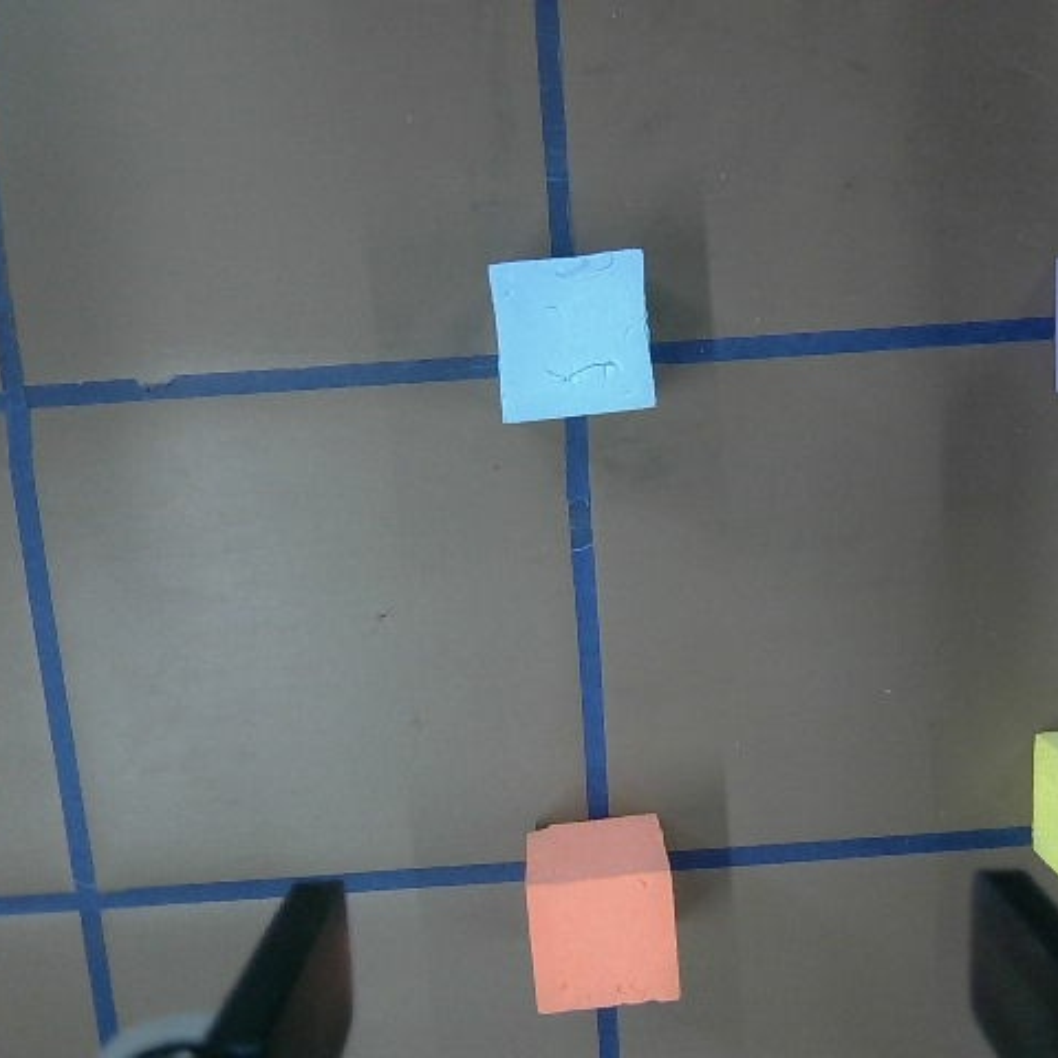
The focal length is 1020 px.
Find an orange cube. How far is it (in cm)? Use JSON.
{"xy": [600, 898], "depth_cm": 42.7}
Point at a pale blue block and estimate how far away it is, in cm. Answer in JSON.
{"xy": [569, 314], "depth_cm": 39.0}
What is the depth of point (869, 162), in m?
0.438
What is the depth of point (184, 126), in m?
0.432
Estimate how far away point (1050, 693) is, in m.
0.479
